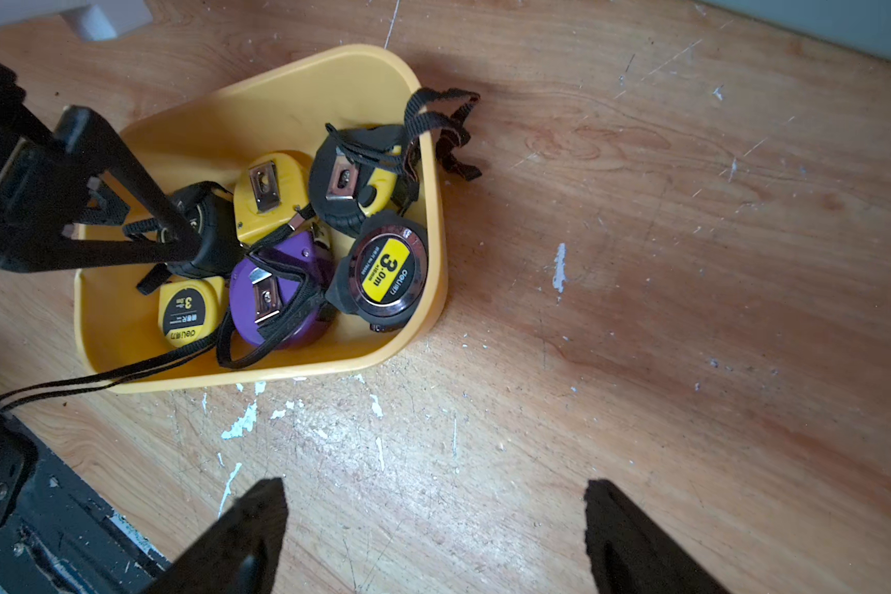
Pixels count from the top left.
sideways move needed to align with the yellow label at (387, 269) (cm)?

3.0 centimeters to the left or so.

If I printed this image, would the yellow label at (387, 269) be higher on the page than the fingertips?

Yes.

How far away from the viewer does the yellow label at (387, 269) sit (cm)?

Its depth is about 18.8 centimeters.

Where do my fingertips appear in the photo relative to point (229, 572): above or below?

In the photo, the fingertips are above point (229, 572).

